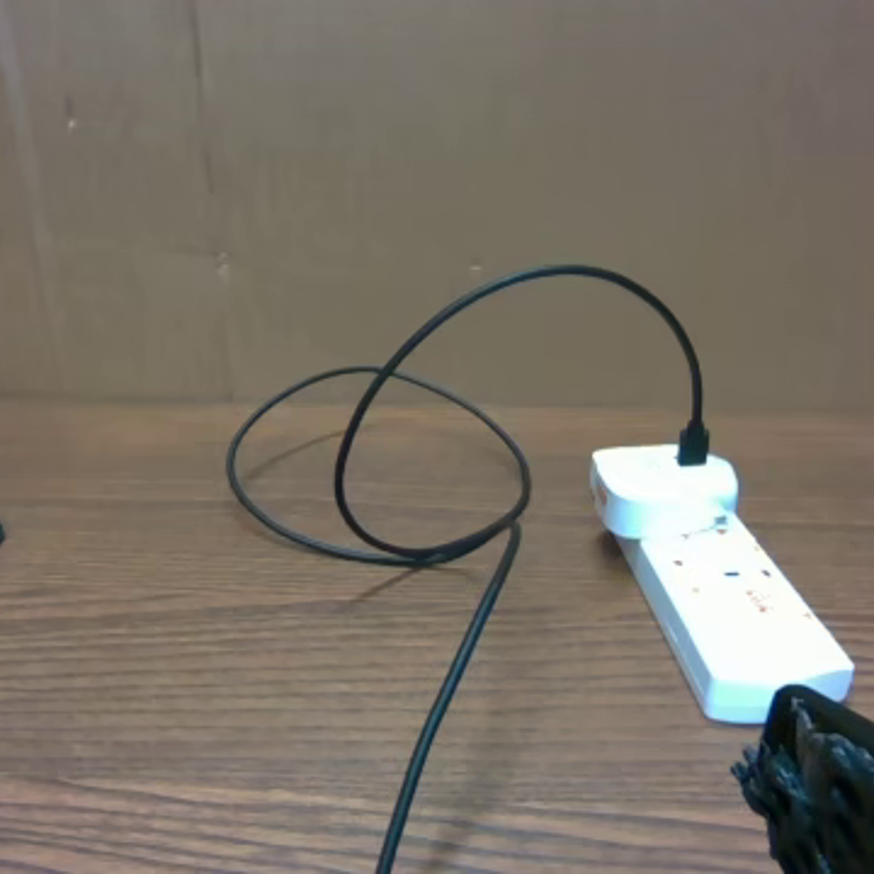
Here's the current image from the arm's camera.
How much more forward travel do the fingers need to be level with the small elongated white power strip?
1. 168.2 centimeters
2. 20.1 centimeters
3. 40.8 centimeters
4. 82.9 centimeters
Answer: 2. 20.1 centimeters
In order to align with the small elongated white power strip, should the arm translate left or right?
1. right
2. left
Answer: 1. right
